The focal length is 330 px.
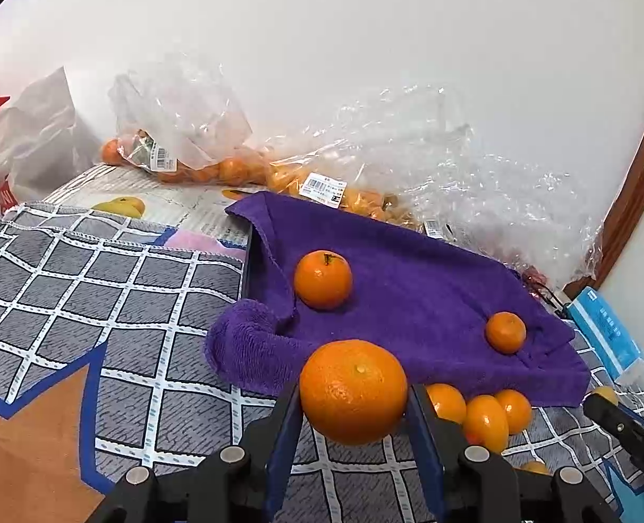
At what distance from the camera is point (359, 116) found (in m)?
0.410

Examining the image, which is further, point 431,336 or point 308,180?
point 308,180

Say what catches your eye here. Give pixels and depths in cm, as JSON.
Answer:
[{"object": "orange", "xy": [354, 391], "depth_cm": 9.8}]

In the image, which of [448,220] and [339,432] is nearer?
[339,432]

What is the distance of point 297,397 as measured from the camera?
103 millimetres

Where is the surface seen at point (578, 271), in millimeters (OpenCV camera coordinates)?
(491, 0, 486)

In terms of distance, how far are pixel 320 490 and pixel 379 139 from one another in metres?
0.419

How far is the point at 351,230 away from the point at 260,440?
0.921 ft

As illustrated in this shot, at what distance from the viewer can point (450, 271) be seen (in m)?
0.376

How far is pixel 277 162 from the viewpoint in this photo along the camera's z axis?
43.1 centimetres

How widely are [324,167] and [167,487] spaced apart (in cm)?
41.3

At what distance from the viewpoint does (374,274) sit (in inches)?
12.25

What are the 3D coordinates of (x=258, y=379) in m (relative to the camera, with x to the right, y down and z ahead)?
(-0.033, 0.059, 0.156)

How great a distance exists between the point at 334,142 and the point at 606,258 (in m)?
0.663

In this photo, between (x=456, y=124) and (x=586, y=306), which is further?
(x=456, y=124)

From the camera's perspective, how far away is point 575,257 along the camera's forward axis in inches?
18.69

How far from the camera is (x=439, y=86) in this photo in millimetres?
359

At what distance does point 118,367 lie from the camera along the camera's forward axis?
0.140m
